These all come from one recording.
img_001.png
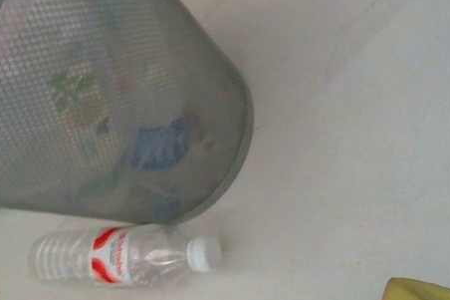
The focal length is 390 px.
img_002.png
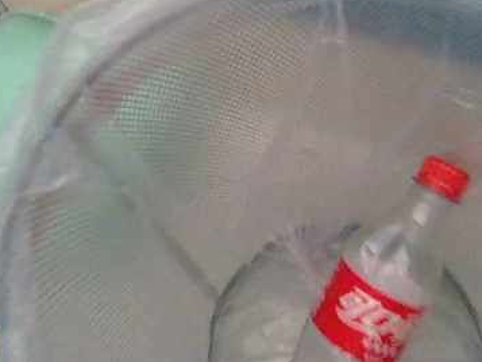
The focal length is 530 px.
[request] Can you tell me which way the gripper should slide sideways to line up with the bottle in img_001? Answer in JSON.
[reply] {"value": "left"}
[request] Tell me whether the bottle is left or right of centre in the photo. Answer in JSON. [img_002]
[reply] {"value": "right"}
